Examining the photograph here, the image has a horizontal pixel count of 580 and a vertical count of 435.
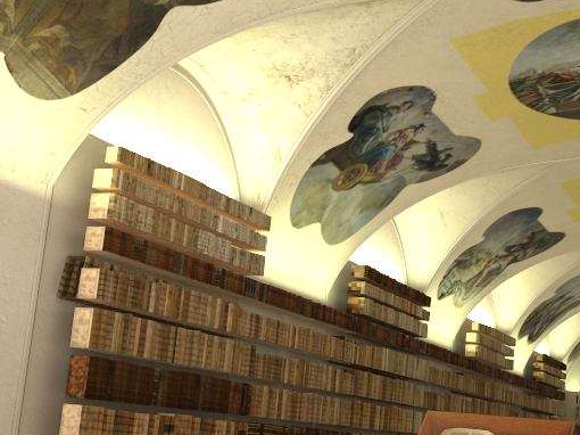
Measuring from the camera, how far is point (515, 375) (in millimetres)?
29113

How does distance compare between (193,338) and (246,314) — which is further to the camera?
(246,314)

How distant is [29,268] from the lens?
37.2ft

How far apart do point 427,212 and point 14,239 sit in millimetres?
12028

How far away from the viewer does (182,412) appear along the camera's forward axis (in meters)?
14.3

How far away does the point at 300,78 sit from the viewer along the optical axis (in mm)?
14426

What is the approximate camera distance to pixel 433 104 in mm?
15865

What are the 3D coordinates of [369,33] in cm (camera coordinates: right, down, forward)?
(106, -246, 1357)

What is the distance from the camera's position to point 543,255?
84.1 feet

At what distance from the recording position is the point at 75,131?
11.7m

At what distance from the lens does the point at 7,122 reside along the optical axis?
35.6 ft

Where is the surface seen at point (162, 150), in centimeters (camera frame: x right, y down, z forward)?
(-174, -91, 1388)

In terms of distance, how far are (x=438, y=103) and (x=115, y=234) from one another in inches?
246

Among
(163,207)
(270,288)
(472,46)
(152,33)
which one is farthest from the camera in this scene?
(270,288)

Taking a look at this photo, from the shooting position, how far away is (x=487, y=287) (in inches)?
999

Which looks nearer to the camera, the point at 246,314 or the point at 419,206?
the point at 246,314

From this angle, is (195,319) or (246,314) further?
(246,314)

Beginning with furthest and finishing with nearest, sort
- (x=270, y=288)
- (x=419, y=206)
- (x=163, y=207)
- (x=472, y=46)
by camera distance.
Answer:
1. (x=419, y=206)
2. (x=270, y=288)
3. (x=472, y=46)
4. (x=163, y=207)

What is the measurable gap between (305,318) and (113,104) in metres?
6.23

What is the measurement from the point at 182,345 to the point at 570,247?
15.4 metres

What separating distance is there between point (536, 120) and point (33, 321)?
9.68 meters

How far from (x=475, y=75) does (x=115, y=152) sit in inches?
237

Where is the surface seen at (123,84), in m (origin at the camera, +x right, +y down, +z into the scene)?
(-1.93, -1.54, 11.84)
